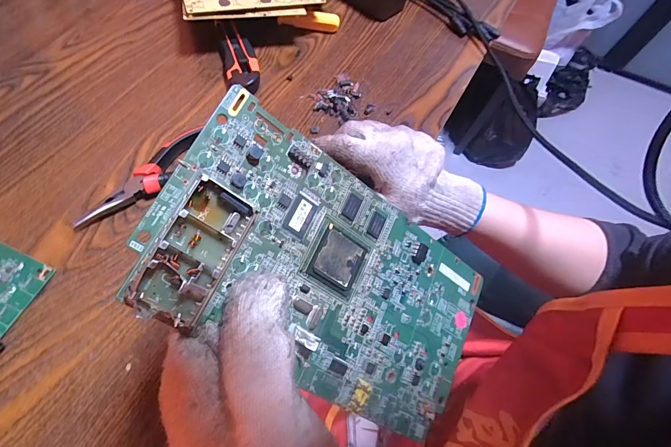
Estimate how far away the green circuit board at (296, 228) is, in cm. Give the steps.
Edges: (152, 202), (449, 395)
Real size ≈ 17.5 cm
Apparent size = √((449 − 152)² + (395 − 202)²) = 354 px
Focal length ≈ 350 px
Distance from the camera = focal length × real size / apparent size = 350 × 17.5 / 354 = 17.3 cm
